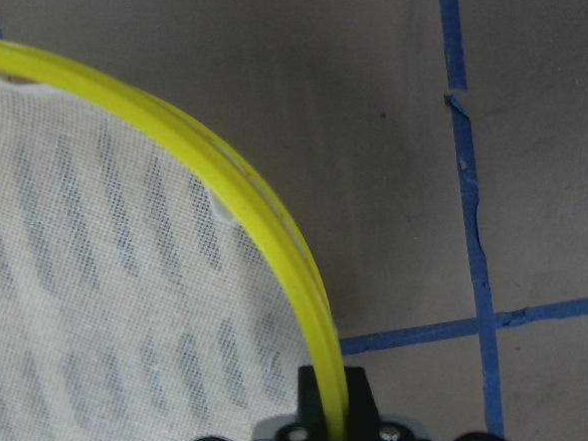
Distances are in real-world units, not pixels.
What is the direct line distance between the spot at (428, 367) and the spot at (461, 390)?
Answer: 2.5 cm.
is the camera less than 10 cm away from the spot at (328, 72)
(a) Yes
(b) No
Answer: b
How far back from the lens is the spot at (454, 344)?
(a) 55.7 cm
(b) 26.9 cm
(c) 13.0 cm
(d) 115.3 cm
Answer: b
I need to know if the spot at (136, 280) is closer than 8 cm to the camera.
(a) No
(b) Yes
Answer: a
